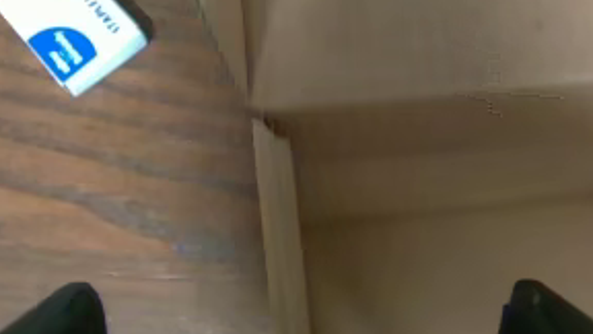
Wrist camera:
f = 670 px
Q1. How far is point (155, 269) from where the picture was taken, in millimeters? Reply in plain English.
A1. Point (155, 269) sits 208 mm from the camera.

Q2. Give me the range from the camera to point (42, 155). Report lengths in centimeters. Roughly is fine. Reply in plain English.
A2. The camera is separated from point (42, 155) by 22 cm.

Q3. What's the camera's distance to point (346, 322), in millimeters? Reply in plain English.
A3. The camera is separated from point (346, 322) by 203 mm.

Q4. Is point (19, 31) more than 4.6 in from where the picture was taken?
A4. yes

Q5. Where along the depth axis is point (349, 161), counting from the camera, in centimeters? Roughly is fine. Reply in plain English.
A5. Seen from the camera, point (349, 161) lies at a depth of 15 cm.

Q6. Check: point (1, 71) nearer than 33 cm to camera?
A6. yes

